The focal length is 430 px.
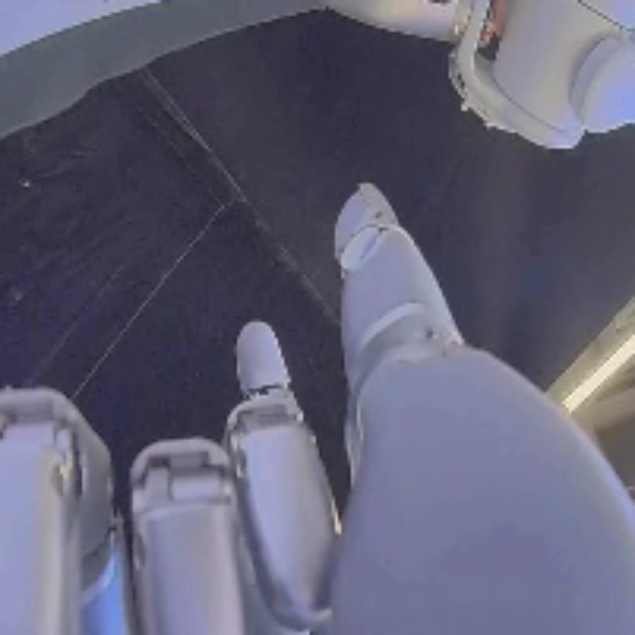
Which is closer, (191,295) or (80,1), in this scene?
(80,1)

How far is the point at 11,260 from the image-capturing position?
64.2cm

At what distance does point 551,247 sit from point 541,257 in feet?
0.122

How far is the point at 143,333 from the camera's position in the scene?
0.778 meters

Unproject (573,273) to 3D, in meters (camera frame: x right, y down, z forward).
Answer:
(0.778, -0.133, 1.164)

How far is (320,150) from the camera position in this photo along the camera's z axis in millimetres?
1033

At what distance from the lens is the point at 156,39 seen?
1.235 ft

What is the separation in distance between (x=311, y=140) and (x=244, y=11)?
0.532m

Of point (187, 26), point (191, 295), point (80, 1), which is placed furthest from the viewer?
point (191, 295)

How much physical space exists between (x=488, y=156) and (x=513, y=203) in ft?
0.448

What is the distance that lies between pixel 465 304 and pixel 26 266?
1.105 meters

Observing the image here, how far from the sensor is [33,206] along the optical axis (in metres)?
0.679

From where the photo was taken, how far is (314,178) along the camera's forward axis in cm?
104.4

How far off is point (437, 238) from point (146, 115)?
0.768 m

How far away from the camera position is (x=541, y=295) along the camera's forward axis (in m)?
1.204

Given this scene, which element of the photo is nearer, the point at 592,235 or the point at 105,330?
the point at 105,330

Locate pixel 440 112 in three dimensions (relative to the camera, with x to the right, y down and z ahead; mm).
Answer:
(296, -423, 1015)

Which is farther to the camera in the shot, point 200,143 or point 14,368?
point 200,143

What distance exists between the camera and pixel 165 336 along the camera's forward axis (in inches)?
31.58

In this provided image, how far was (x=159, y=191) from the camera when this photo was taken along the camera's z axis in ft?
2.785

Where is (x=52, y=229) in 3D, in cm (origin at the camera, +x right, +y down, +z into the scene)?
(-47.7, -14.0, 69.9)

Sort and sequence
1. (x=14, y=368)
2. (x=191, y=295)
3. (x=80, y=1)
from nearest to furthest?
(x=80, y=1) → (x=14, y=368) → (x=191, y=295)

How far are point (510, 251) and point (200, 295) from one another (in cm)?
85.1
